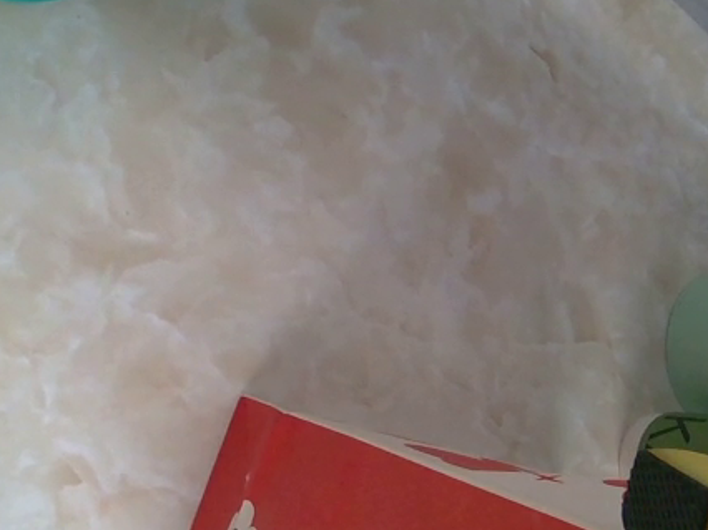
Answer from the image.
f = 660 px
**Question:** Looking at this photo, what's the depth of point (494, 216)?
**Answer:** Estimated at 15.3 in.

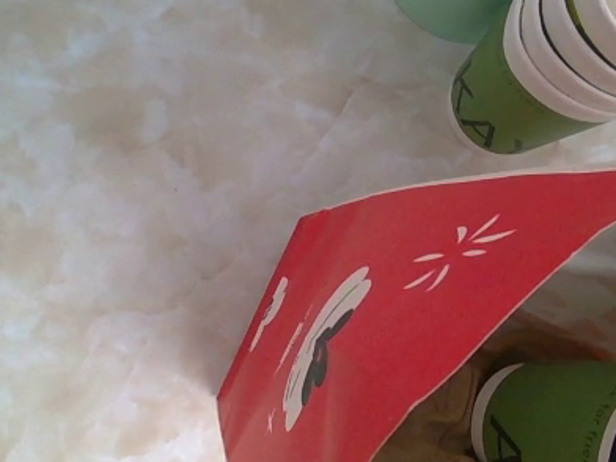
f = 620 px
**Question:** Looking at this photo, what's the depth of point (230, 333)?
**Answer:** Estimated at 13.3 in.

